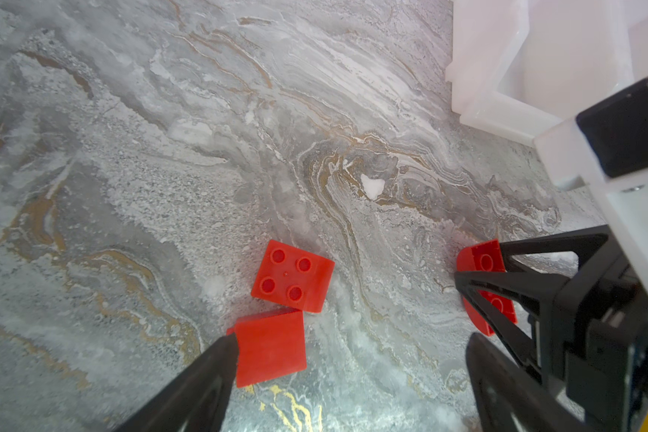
Q1. Starting your eye at the red lego at <480, 258> in the image and moving it to the small red square plastic brick at <293, 277>, does your gaze move left or right?
1: right
2: left
A1. 2

Q2. Were the photo reflected across its vertical midline, where would the red lego at <480, 258> end up, left or right?
1: right
2: left
A2. 2

